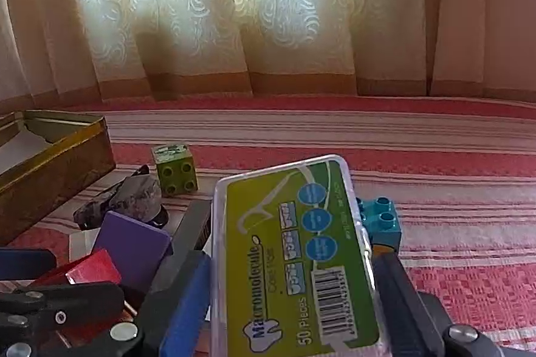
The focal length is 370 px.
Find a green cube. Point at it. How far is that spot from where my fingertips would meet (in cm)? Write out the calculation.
Where the fingertips would meet: pixel (293, 266), depth: about 12.9 cm
Green cube: pixel (172, 159), depth: about 28.7 cm
Ahead = object depth - fingertip depth = 28.7 - 12.9 = 15.8 cm
Right of the fingertips: about -9.5 cm
Down from the fingertips: about -3.9 cm
Total distance = sqrt(ahead^2 + right^2 + down^2) = sqrt(15.8^2 + (-9.5)^2 + (-3.9)^2) = 18.8 cm
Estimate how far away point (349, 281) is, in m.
0.102
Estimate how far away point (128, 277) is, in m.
0.176
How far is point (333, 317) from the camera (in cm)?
9.5
